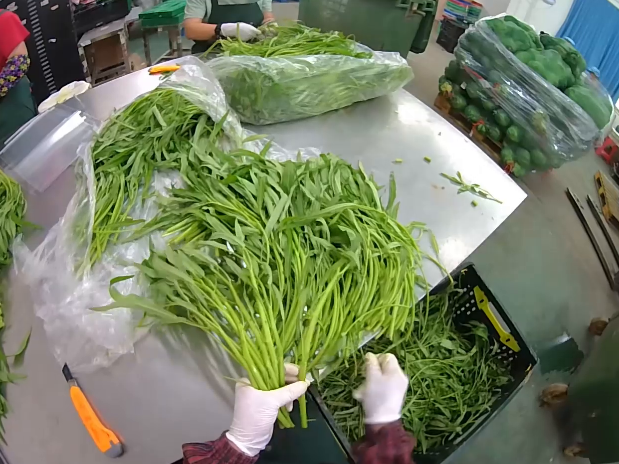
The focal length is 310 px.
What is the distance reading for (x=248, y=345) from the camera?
357 mm

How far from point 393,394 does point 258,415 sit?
0.188m

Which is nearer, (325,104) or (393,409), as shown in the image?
(393,409)

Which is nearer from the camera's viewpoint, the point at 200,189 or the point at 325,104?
the point at 200,189

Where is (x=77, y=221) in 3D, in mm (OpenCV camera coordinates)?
(-472, -29, 491)

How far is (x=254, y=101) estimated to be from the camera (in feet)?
2.529

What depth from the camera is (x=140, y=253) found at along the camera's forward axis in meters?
0.529

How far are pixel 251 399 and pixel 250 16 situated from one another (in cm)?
153.6

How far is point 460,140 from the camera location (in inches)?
38.57

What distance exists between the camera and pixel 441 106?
269.8 centimetres

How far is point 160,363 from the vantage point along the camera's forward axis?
1.419 ft

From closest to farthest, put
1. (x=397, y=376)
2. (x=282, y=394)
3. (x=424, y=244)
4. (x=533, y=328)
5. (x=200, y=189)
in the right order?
(x=282, y=394)
(x=397, y=376)
(x=200, y=189)
(x=424, y=244)
(x=533, y=328)

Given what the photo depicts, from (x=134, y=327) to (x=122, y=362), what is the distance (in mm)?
69

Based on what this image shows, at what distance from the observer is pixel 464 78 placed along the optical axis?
2.297m

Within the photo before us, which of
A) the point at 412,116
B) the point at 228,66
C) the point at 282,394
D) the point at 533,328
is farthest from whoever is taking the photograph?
the point at 533,328

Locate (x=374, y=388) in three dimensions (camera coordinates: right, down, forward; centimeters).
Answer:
(9.1, 21.7, 38.1)

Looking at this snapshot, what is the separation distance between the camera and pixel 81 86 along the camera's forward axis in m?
1.258

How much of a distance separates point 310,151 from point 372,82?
34.7 centimetres

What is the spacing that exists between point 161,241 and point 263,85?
0.476 meters

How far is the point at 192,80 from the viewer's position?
786 mm

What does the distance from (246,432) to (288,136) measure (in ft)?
2.578

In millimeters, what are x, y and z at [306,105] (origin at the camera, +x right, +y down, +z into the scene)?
(-9, -373, 850)

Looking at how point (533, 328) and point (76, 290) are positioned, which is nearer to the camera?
point (76, 290)
